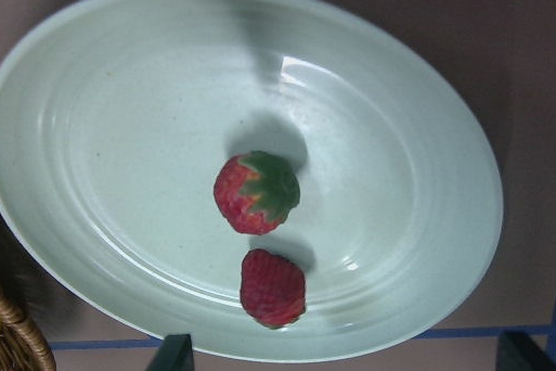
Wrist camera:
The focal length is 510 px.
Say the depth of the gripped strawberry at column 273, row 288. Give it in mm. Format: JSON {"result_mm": 229}
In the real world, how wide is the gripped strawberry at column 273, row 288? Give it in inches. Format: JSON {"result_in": 1.2}
